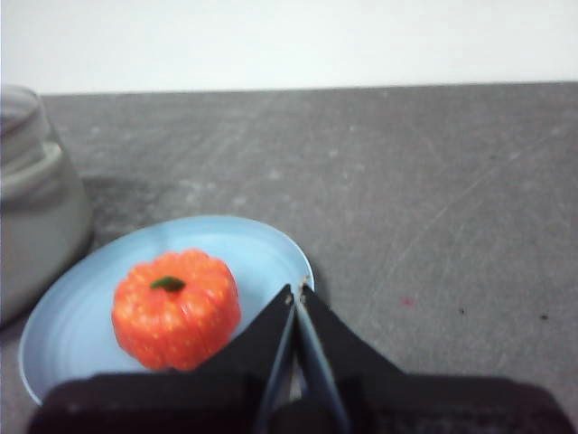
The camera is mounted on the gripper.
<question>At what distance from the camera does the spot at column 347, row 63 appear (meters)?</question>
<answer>The spot at column 347, row 63 sits about 0.729 m away.</answer>
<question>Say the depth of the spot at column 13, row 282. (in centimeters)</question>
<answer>About 28.8 cm from the camera.</answer>
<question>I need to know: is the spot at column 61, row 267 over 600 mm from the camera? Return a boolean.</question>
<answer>False</answer>
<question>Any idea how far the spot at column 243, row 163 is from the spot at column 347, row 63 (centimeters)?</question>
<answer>Around 33.3 cm, point to point.</answer>
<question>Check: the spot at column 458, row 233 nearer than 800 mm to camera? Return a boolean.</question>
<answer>True</answer>
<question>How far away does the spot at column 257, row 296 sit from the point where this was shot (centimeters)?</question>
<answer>The camera is 31.7 cm from the spot at column 257, row 296.</answer>
